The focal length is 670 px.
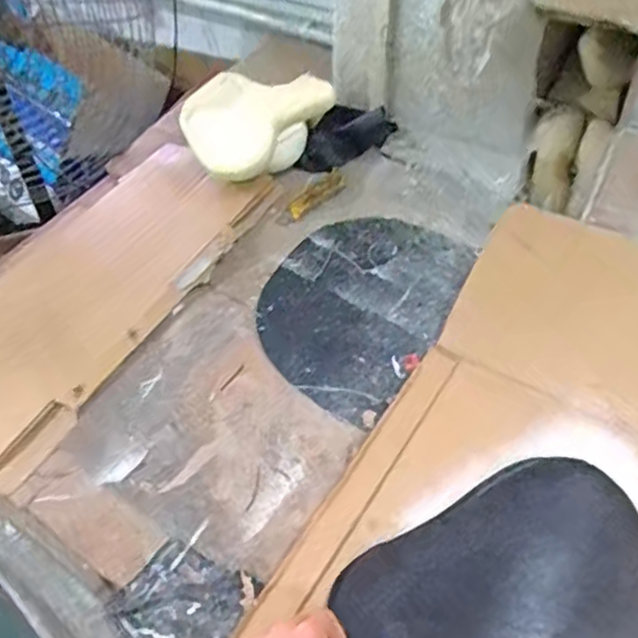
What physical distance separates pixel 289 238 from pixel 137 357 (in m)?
0.30

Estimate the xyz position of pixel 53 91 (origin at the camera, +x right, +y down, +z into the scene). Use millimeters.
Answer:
(-512, -438, 1281)

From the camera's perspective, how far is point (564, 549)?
0.68m

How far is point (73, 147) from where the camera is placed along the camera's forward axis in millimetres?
1288

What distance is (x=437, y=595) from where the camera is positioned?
26.47 inches

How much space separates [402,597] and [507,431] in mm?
230

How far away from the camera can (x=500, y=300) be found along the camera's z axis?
33.32 inches

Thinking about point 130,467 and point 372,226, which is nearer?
point 130,467

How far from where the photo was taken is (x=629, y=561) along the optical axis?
2.163 ft

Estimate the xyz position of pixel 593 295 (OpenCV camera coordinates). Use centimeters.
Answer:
(32.8, -2.8, 79.3)

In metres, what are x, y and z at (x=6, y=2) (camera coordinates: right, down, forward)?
(-0.518, -0.525, 1.103)

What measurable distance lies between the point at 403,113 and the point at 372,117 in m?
0.05

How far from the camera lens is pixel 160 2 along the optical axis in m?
1.64

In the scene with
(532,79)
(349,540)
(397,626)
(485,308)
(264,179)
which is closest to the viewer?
(397,626)

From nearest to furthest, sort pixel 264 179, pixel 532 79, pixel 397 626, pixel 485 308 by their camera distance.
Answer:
pixel 397 626, pixel 485 308, pixel 532 79, pixel 264 179

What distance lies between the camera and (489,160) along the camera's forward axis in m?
1.09

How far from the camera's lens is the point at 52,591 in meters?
0.75

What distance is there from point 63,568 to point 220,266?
456 millimetres

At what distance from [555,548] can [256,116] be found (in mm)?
773

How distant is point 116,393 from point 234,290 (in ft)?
0.74

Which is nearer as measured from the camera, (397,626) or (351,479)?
(397,626)

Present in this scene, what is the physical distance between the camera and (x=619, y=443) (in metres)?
0.77

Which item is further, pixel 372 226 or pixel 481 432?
pixel 372 226
